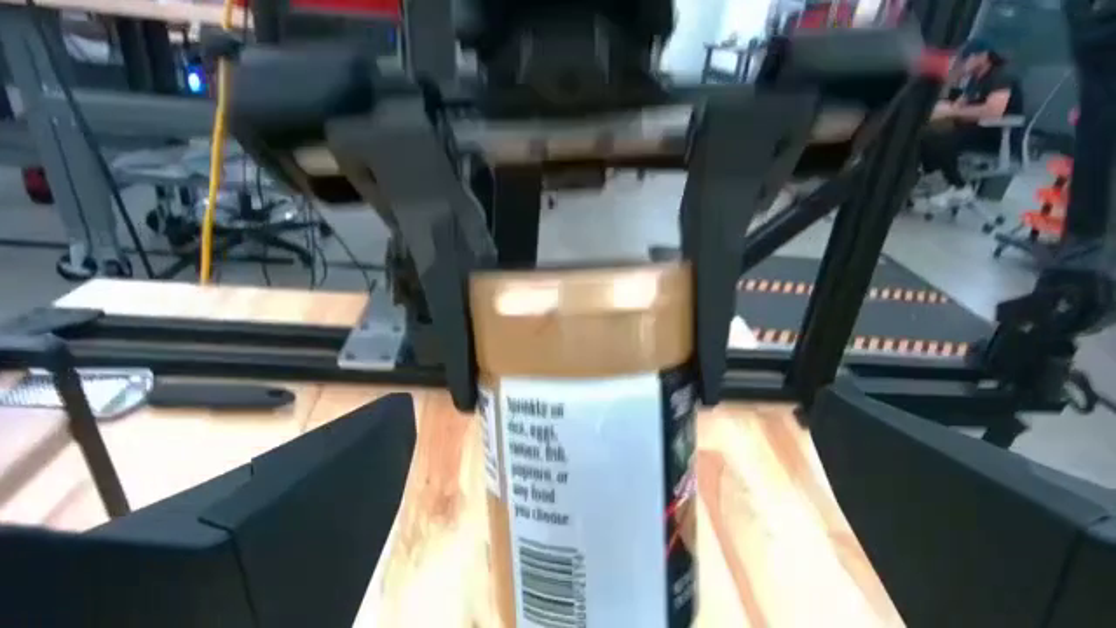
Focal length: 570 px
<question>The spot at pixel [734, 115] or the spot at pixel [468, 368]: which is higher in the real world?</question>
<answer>spot at pixel [734, 115]</answer>
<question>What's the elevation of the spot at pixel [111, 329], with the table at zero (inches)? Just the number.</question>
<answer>0.7</answer>
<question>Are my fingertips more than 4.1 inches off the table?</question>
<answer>Yep.</answer>
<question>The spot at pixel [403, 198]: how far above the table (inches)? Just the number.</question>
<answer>10.8</answer>
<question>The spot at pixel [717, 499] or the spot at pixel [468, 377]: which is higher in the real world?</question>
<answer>spot at pixel [468, 377]</answer>
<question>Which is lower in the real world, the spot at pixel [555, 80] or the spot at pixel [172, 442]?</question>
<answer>spot at pixel [172, 442]</answer>
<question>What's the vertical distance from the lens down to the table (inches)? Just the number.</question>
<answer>12.8</answer>
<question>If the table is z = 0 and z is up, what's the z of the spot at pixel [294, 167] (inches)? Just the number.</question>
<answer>10.8</answer>
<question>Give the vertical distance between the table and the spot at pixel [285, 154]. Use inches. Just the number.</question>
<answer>11.0</answer>
